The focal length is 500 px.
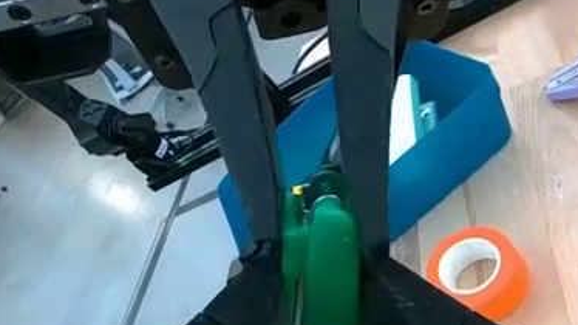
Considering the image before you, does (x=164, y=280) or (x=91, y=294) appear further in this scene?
(x=91, y=294)

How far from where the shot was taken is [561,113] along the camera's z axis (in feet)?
1.325

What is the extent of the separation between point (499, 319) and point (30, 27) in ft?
1.025

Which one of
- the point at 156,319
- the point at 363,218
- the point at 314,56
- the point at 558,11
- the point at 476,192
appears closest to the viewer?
the point at 363,218

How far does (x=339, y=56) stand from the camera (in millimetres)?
105

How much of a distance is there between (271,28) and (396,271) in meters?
0.085

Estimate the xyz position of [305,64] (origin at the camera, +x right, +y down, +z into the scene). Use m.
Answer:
(0.022, -0.141, 0.731)

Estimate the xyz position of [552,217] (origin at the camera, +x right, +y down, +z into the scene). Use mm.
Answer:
(182, 38, 351)

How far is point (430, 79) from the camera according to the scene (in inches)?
19.05

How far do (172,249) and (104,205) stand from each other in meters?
1.214

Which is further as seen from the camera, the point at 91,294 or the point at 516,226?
the point at 91,294

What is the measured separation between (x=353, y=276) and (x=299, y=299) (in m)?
0.011

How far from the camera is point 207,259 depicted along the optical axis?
7.168 feet

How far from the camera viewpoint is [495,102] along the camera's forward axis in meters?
0.393

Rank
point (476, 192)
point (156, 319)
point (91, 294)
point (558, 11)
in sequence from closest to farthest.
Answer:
point (476, 192) → point (558, 11) → point (156, 319) → point (91, 294)

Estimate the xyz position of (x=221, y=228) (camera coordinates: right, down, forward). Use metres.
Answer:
(-0.310, 0.302, 2.274)

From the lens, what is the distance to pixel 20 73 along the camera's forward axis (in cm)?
14.8

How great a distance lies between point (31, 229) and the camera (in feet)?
13.198

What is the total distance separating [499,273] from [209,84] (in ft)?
0.913

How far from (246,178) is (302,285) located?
24 millimetres

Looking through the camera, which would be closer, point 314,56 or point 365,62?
point 365,62

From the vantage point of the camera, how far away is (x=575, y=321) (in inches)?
11.73

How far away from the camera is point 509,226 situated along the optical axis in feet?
1.208
